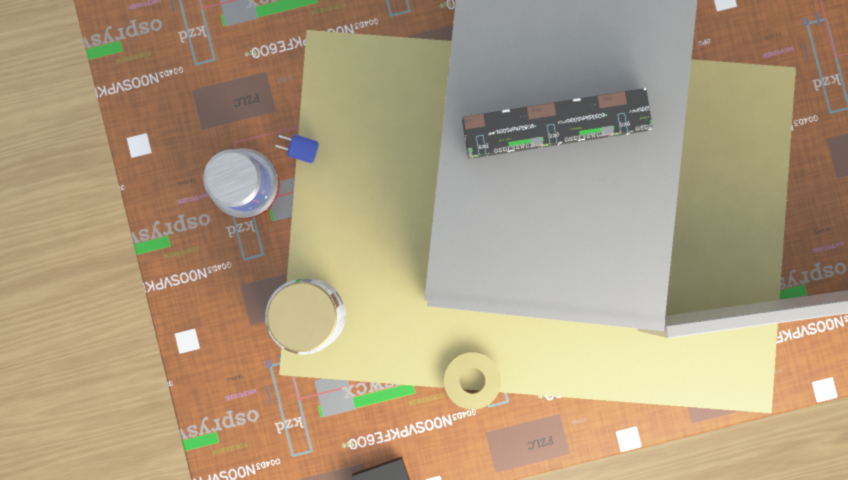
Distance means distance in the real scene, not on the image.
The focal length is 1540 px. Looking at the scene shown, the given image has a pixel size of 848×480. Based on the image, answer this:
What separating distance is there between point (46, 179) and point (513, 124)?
146.1cm

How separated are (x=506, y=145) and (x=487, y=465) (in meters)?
0.47

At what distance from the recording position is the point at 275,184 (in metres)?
1.88

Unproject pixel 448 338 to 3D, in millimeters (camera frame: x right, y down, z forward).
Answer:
(30, 122, 1907)

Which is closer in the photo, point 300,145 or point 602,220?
point 602,220

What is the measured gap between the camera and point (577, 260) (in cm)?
166.9

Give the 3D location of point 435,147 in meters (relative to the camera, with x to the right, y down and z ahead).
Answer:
(0.014, -0.115, 1.913)

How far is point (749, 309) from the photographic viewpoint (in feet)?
5.80

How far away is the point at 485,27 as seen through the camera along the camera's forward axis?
1676 mm

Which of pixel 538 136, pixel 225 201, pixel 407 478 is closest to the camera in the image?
pixel 538 136

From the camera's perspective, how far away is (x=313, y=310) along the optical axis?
176.7 cm

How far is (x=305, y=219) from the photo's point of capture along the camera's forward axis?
191.1cm

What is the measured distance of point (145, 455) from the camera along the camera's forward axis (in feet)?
9.34

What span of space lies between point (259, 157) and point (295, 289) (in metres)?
0.20

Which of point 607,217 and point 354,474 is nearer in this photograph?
point 607,217

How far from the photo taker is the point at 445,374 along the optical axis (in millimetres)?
1887

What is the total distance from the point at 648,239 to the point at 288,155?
18.86 inches
